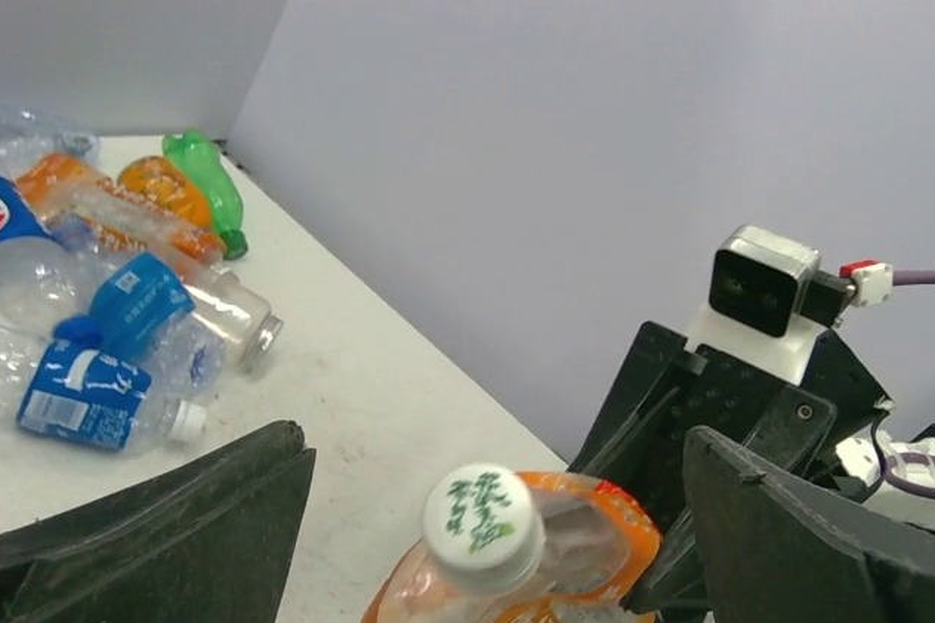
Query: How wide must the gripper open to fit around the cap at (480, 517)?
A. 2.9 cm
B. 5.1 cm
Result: A
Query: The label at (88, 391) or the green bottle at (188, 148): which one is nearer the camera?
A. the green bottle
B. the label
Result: B
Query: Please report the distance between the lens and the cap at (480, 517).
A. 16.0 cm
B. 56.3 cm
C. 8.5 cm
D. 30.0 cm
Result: A
